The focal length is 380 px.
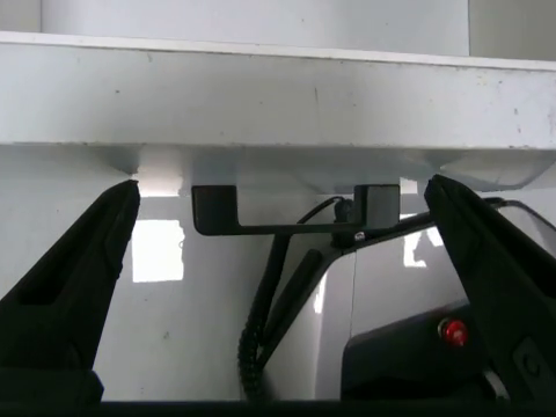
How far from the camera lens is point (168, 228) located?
0.538 metres

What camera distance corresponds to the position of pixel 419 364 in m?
0.394

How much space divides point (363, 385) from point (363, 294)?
91 millimetres

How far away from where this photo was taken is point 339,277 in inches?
15.15

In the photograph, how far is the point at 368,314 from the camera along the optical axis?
0.386 meters

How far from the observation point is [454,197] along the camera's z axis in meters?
0.114

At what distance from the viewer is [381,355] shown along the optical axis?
1.269ft

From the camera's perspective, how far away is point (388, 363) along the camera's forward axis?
0.388 meters

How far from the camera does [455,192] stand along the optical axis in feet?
0.380

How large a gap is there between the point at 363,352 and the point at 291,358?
72mm

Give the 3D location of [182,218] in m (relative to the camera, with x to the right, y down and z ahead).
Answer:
(-0.140, 0.015, 0.549)

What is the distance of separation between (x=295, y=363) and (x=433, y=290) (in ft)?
0.525

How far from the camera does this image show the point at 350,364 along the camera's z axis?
0.380 m

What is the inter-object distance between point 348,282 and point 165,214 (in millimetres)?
286

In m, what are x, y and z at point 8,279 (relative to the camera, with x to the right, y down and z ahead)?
(-0.381, 0.101, 0.516)

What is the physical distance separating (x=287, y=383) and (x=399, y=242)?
18.2 cm

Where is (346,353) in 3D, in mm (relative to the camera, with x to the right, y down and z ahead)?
(68, 145, 380)

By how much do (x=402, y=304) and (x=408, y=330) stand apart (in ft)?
0.090
